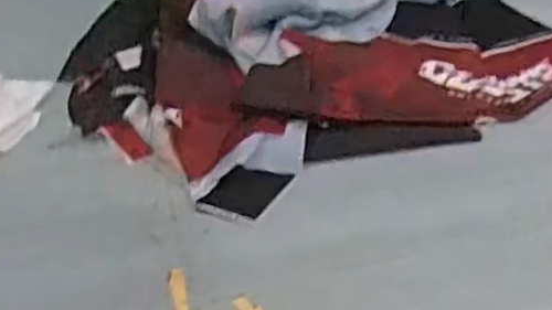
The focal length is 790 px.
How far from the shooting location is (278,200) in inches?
26.03

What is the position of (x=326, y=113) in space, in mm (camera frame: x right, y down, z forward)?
(47, -39, 735)

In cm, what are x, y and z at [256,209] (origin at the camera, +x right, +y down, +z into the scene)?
(-1.6, 4.4, 65.4)

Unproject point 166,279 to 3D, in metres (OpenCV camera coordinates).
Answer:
(-0.080, 0.091, 0.585)

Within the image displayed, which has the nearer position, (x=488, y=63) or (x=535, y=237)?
(x=535, y=237)

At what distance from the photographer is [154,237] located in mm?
621

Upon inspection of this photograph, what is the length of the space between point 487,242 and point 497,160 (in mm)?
105

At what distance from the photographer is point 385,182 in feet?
2.24

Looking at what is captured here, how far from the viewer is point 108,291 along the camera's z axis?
56.9 cm

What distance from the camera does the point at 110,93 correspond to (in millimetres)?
775

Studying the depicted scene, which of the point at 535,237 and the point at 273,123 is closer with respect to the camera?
the point at 535,237

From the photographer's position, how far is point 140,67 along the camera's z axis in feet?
2.56

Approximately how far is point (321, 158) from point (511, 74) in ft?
0.84

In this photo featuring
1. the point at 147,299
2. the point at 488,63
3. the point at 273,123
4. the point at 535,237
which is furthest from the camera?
the point at 488,63

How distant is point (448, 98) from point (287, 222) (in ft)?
0.77

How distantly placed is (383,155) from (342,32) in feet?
0.70

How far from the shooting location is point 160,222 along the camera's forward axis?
2.084 feet

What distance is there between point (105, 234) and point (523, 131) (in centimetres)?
39.4

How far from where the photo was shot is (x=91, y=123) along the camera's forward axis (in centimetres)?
75.2

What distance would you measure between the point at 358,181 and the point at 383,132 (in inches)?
2.88

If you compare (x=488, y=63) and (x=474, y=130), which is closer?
(x=474, y=130)

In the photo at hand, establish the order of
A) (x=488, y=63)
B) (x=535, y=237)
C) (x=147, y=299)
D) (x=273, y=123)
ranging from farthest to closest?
(x=488, y=63) > (x=273, y=123) > (x=535, y=237) > (x=147, y=299)

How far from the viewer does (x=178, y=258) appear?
1.980 feet
